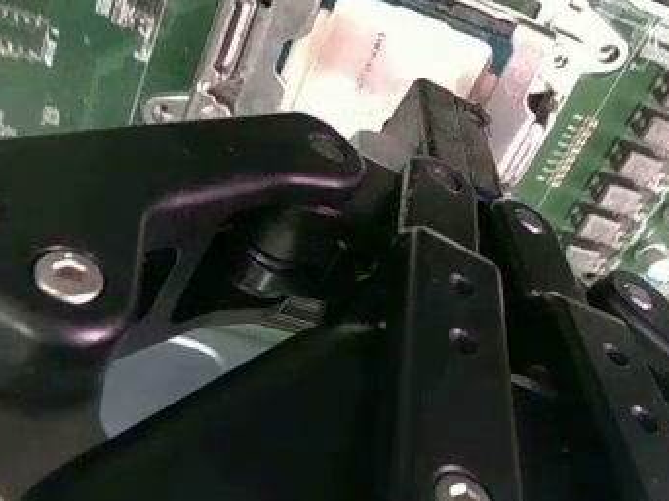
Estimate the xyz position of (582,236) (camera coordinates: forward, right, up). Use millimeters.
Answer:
(207, 68, 4)

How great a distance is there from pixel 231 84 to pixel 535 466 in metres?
0.126

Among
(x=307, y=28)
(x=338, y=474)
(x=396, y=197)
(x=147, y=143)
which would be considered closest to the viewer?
(x=338, y=474)

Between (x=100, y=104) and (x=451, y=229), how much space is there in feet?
0.379

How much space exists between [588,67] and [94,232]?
0.141 m

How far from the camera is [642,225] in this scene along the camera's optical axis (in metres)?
0.211

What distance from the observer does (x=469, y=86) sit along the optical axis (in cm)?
17.7

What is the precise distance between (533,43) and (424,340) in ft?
0.363

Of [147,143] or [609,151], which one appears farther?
[609,151]

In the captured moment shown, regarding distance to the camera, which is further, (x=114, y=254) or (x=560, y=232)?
(x=560, y=232)

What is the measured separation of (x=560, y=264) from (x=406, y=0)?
0.079 meters

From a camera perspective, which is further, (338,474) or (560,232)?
(560,232)

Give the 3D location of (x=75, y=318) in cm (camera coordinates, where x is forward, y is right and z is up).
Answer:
(6.9, -2.2, -0.6)

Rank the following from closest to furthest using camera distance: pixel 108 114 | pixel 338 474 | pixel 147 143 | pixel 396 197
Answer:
pixel 338 474, pixel 147 143, pixel 396 197, pixel 108 114

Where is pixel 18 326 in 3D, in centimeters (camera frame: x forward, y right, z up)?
(6.7, -2.6, -0.6)

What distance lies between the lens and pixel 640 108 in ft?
0.618

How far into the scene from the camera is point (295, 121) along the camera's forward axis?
4.50 inches

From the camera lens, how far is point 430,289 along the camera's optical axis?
0.293 feet

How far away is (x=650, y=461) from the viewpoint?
0.078 m

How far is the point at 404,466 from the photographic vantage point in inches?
2.60

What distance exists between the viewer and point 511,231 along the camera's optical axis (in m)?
0.121

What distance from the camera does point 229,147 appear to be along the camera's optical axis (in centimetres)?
10.0
